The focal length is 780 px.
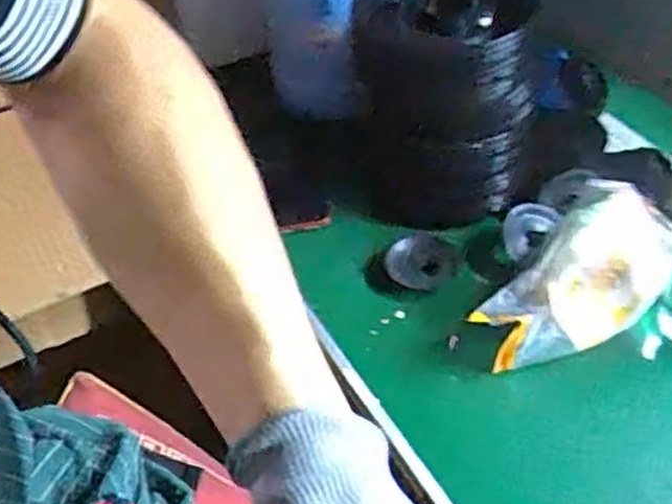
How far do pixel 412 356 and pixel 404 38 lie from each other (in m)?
0.265

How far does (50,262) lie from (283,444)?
1.533 ft

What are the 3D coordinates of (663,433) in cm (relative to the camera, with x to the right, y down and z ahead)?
(22.6, 12.5, 53.6)

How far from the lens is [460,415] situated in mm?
570

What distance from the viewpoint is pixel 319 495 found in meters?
0.234

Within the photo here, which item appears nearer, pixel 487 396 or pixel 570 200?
pixel 487 396

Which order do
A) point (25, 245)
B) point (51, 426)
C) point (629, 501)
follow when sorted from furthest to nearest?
1. point (25, 245)
2. point (629, 501)
3. point (51, 426)

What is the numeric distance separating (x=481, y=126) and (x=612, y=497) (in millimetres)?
290

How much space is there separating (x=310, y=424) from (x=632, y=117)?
64.2 cm

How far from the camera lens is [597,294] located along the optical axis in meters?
0.578

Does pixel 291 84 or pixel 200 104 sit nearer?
pixel 200 104

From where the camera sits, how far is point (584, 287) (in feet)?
1.894

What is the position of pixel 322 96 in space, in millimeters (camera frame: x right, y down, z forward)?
(-14, -158, 800)

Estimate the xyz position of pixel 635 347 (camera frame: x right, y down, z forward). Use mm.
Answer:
(225, 72, 583)

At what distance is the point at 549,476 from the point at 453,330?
13.0cm

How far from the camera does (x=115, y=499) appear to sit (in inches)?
15.63

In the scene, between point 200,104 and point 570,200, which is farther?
point 570,200

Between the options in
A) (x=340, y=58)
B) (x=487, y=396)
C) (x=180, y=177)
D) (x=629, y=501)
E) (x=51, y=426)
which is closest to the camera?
(x=180, y=177)

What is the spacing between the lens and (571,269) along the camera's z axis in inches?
22.77

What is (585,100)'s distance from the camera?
2.481ft

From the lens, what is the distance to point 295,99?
2.724 ft

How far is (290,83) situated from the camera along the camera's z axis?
817 mm
